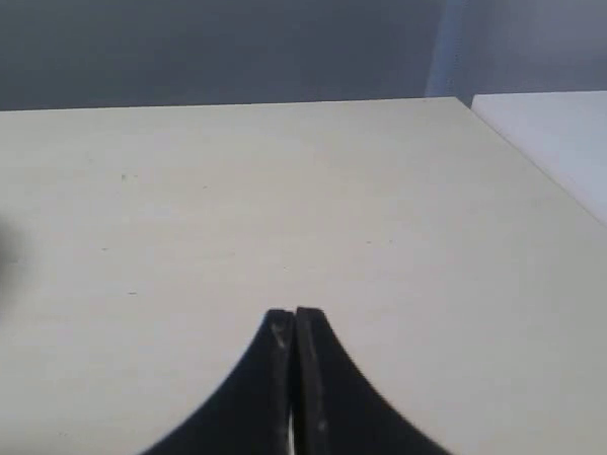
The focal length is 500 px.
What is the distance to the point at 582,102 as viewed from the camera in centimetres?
68.1

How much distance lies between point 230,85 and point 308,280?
512 mm

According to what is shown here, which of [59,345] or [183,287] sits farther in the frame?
[183,287]

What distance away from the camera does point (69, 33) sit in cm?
73.8

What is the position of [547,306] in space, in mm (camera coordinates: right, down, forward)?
(179, 58, 374)

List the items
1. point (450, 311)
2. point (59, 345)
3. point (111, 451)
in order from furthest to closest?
point (450, 311), point (59, 345), point (111, 451)

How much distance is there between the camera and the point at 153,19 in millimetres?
734

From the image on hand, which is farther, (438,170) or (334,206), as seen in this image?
(438,170)

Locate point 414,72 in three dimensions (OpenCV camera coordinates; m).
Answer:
(0.184, -0.257, 0.824)

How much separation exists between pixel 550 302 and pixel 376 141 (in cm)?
27.0

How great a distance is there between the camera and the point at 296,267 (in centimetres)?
39.7

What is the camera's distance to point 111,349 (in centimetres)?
32.7

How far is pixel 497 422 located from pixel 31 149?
1.644 ft

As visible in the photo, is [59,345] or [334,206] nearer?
[59,345]

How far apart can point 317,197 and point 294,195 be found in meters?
0.02

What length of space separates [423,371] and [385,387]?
0.03 metres

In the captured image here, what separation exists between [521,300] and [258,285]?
0.643ft

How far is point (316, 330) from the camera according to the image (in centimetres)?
10.4

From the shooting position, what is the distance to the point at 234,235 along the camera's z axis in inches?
16.76

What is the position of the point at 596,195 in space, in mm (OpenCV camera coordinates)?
(287, -32, 496)

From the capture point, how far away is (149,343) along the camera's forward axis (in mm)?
332

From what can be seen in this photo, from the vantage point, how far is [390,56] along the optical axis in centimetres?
80.3

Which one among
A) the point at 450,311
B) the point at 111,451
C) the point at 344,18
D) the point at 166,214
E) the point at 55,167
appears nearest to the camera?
the point at 111,451
